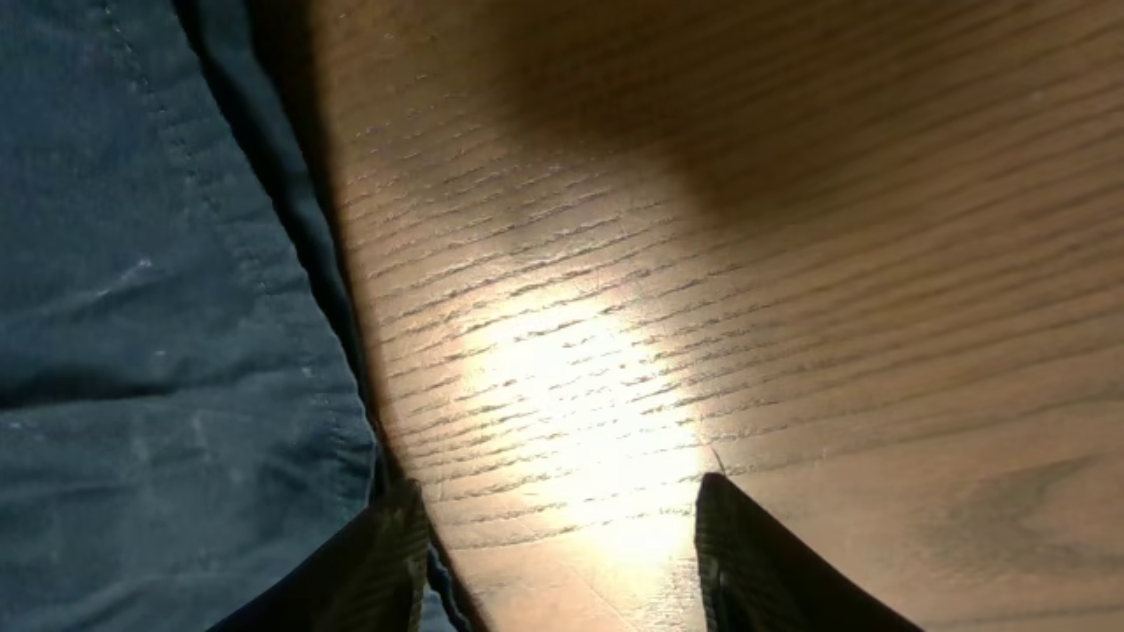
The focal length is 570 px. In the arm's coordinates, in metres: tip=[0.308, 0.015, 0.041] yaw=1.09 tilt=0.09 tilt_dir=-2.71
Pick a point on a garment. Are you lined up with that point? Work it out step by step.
Garment: pixel (188, 439)
Going straight down, the gripper lands at: (572, 370)
Gap right in the picture ≈ -0.111 m
Gap up in the picture ≈ -0.027 m
Picture right, in the arm's axes = (cos(yaw), sin(yaw)) = (cos(1.09), sin(1.09)) = (0.462, 0.887)
Picture up, in the arm's axes = (-sin(yaw), cos(yaw)) = (-0.887, 0.462)
Move = gap right · picture right + gap up · picture up = -0.111 · (0.462, 0.887) + (-0.027) · (-0.887, 0.462) = (-0.027, -0.111) m
New position = tip + move = (0.308, 0.015) + (-0.027, -0.111) = (0.281, -0.096) m
Length of the move = √((-0.027)² + (-0.111)²) = 0.114 m
Lined up (within 0.02 m)? 0.114 ≥ 0.02, so no
